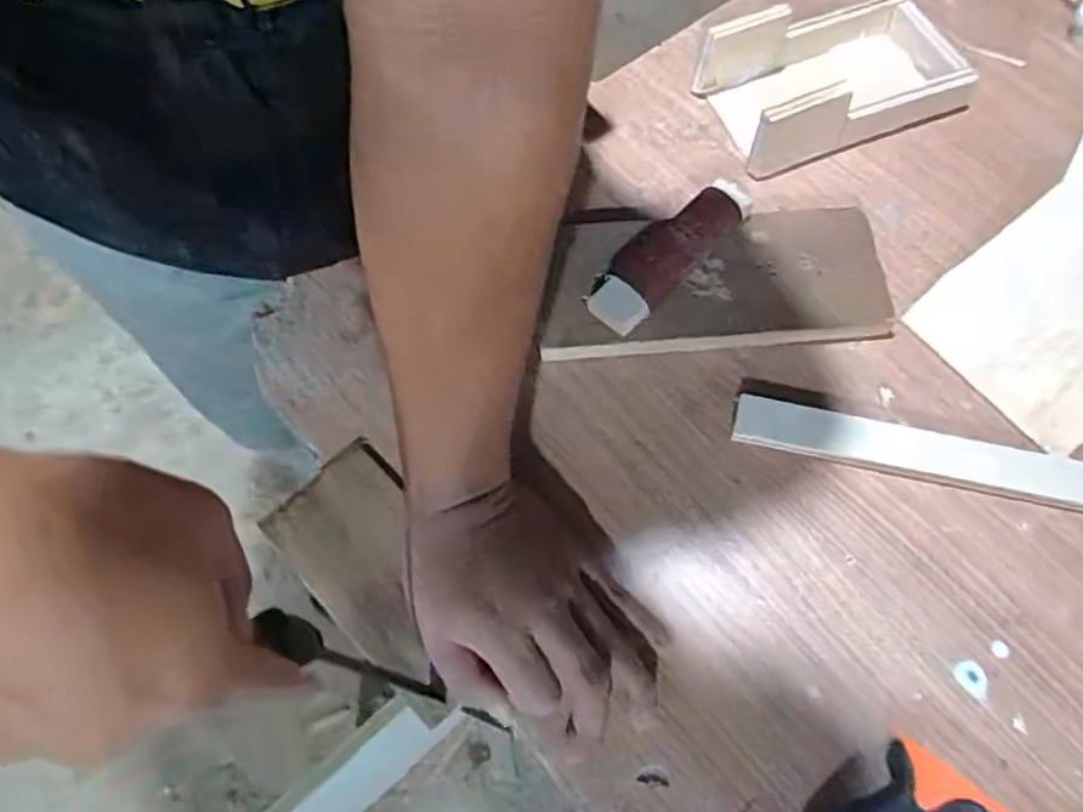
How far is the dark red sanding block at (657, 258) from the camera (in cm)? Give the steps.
Opposite edges: (732, 183), (596, 320)
Actual size ≈ 12.8 cm
Size in the image = √((732 − 596)² + (320 − 183)²) = 193 px
Focal length ≈ 750 px
Distance = focal length × actual size ÷ size in the image = 750 × 12.8 ÷ 193 = 49.7 cm
